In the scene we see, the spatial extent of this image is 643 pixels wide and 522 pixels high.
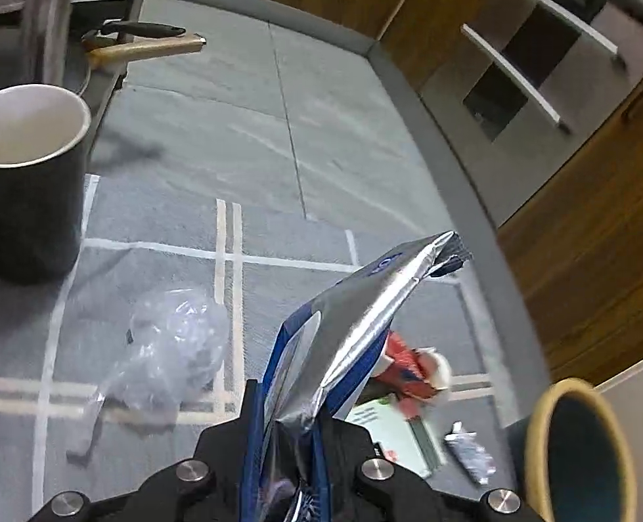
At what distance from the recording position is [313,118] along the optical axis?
100.8 cm

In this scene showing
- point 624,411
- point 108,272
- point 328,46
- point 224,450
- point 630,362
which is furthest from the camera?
point 328,46

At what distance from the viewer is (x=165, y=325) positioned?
21.1cm

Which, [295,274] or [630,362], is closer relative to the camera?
[295,274]

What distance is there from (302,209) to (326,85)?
62.2cm

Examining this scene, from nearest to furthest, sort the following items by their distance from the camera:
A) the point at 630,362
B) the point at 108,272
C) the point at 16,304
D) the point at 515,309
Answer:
the point at 16,304 → the point at 108,272 → the point at 630,362 → the point at 515,309

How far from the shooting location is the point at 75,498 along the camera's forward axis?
0.057 m

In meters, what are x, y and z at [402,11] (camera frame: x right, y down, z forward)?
(0.337, -0.982, 1.349)

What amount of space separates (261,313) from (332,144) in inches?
29.10

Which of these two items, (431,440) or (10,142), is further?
(431,440)

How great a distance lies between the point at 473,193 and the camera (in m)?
0.955

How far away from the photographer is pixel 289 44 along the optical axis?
4.281 feet

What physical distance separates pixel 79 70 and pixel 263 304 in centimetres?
38.1

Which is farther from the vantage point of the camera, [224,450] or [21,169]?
[21,169]

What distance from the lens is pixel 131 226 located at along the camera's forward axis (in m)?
0.292

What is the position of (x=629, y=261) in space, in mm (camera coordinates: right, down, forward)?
(542, -15, 557)

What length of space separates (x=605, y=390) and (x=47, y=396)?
2.161 ft

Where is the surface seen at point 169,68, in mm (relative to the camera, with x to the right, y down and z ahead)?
(-364, -491, 879)

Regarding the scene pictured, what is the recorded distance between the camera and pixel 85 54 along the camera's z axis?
16.59 inches

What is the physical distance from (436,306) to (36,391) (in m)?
0.359

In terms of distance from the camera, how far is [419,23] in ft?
4.088

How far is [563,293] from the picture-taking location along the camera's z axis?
0.680m

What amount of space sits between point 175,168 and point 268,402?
2.175ft
